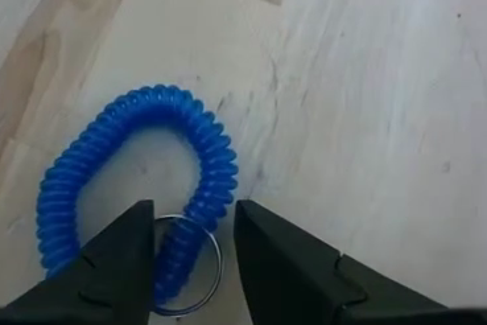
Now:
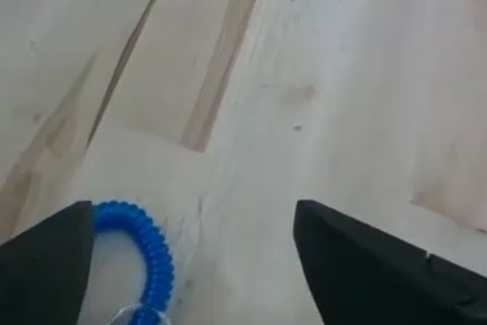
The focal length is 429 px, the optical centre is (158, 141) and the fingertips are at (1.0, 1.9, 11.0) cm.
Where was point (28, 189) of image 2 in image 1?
[43, 52]
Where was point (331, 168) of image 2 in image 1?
[457, 28]
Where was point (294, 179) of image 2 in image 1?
[405, 42]
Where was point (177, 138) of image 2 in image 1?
out of view
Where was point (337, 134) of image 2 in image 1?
out of view
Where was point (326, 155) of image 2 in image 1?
[450, 10]
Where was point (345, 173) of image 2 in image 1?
[475, 36]
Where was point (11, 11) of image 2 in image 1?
out of view
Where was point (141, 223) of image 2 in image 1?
[189, 111]
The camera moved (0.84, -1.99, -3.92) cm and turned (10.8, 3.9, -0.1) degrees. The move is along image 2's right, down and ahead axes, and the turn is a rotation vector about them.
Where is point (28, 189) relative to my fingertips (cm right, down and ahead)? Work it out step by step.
Same point in image 1: (43, 52)
Lens distortion: small
Corrected for the turn = (43, 52) rotated by (-10.8, -3.9, 0.1) degrees = (14, 133)
Shift in y = 133 - 189 = -56 px
Pixels from centre = 133 - 141 = -8 px
Depth = (focal length · move down - pixels from centre · move ahead) / shift = (429 · (-1.99) - (-8) · (-3.92)) / (-56) = (-853.71 - 31.36) / (-56) = -885.07 / (-56) = 15.8 cm
Right of the camera = (x - centre x) · depth / focal length = (28 - 158) · 15.8 / 429 = -4.8 cm
Down from the camera = (y - centre y) · depth / focal length = (189 - 141) · 15.8 / 429 = 1.8 cm
Offset = (right, down, depth) - fingertips = (-4.8, 1.8, 15.8) - (1.0, 1.9, 11.0) = (-5.8, -0.1, 4.8) cm
Between the fingers? no
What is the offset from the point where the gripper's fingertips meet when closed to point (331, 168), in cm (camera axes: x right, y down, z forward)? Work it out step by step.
Same point in image 1: (457, 28)
Lens distortion: small
Corrected for the turn = (457, 28) rotated by (-10.8, -3.9, 0.1) degrees = (408, 115)
Shift in x = 408 - 331 = 77 px
Pixels from centre = 408 - 158 = 250 px
Depth = (focal length · move right - pixels from centre · move ahead) / shift = (429 · 0.84 - 250 · (-3.92)) / 77 = (360.36 - (-980)) / 77 = 1340.36 / 77 = 17.4 cm
Right of the camera = (x - centre x) · depth / focal length = (331 - 158) · 17.4 / 429 = 7.0 cm
Down from the camera = (y - centre y) · depth / focal length = (168 - 141) · 17.4 / 429 = 1.1 cm
Offset = (right, down, depth) - fingertips = (7.0, 1.1, 17.4) - (1.0, 1.9, 11.0) = (6.0, -0.8, 6.4) cm
Between the fingers? no
